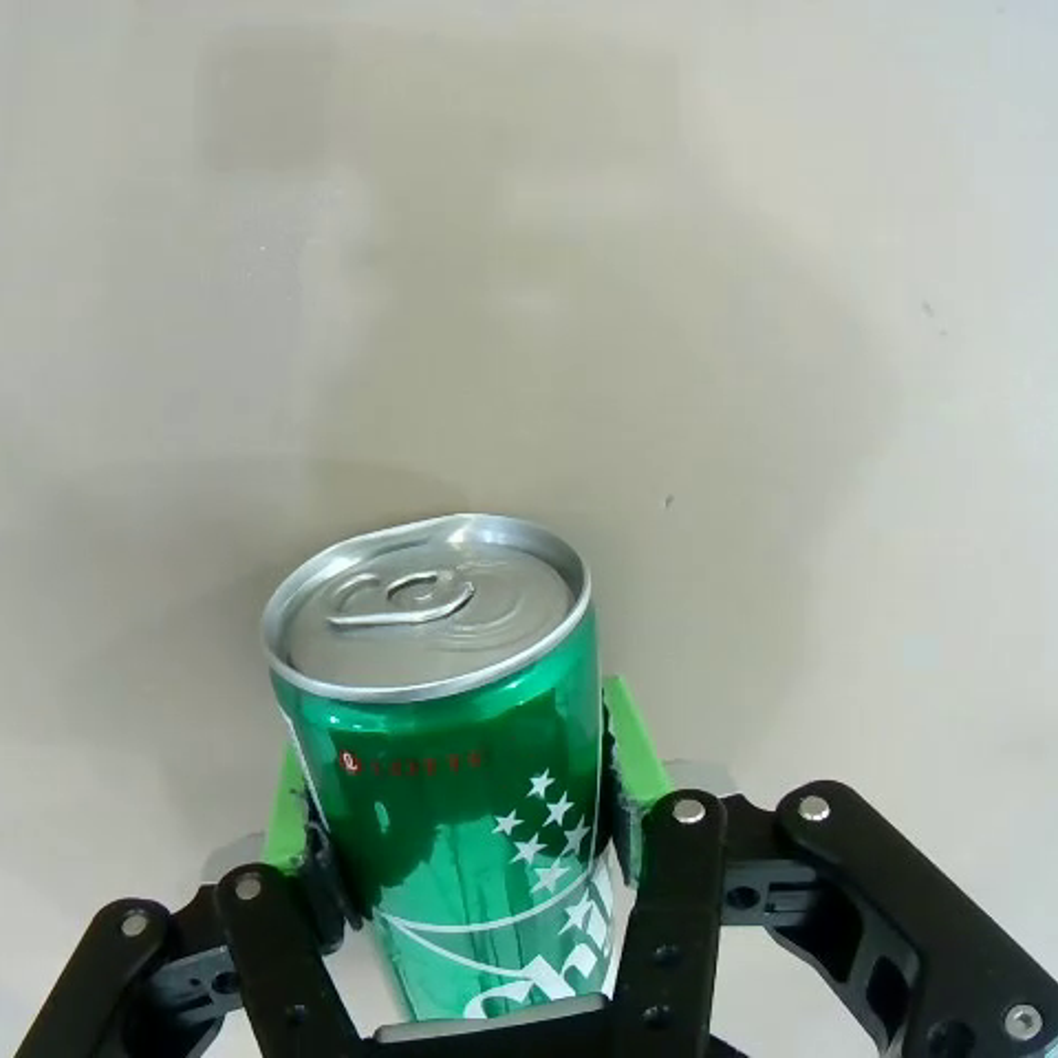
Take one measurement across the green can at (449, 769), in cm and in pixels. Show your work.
Physical size ≈ 4.6 cm
Edges: (315, 800), (601, 736)
Size in pixels = √((601 - 315)² + (800 - 736)²) = 293 px
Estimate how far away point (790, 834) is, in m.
0.10
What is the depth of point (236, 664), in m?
0.16
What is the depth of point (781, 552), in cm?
15.1
